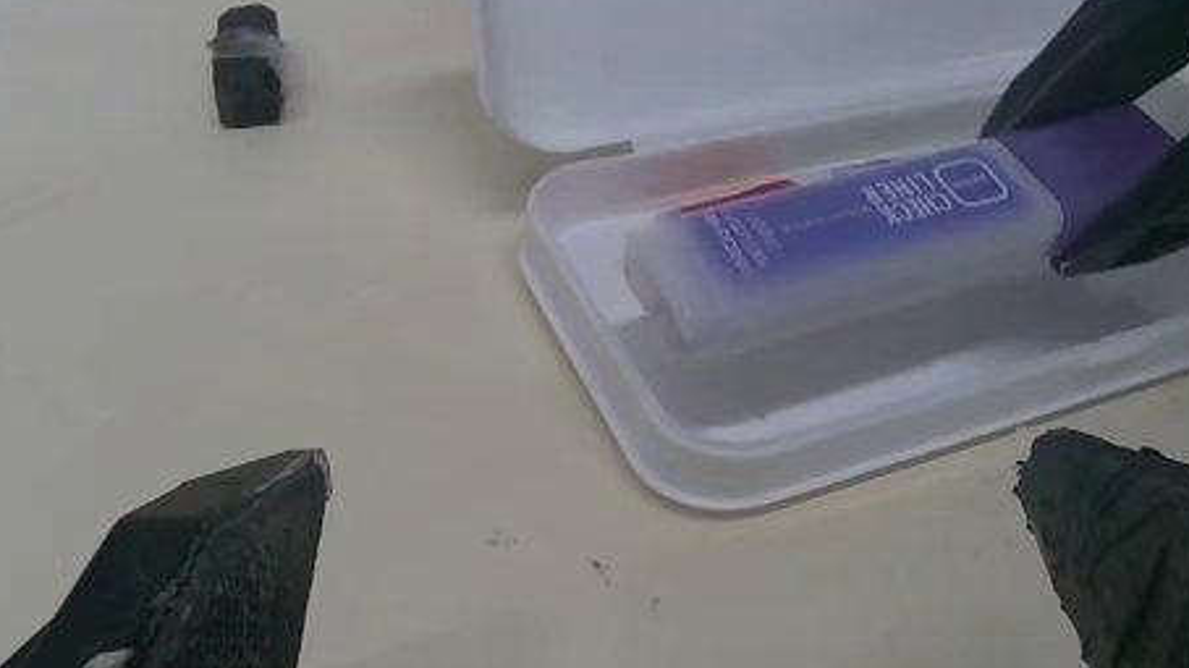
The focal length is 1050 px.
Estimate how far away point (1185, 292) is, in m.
0.239
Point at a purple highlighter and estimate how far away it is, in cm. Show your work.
Pixel: (868, 239)
Opposite edges: (887, 160), (924, 302)
Span in pixels = sqrt((924 - 887)**2 + (302 - 160)**2) = 147 px
Real span ~ 2.8 cm
Depth = focal length * real span / span in pixels = 1050 * 2.8 / 147 = 20.0 cm
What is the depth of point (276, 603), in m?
0.085
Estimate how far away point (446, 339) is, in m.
0.214
